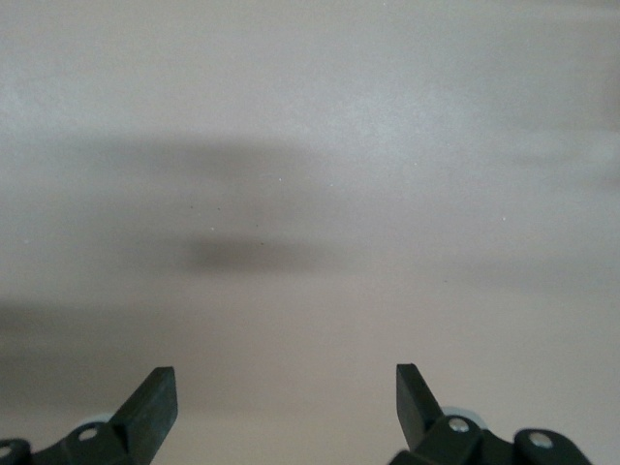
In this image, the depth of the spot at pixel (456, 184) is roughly 35.6 centimetres.
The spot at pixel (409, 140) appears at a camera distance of 34.6 centimetres.
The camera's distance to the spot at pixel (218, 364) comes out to 40.1 centimetres.
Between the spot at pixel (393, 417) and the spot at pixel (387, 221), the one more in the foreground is the spot at pixel (387, 221).
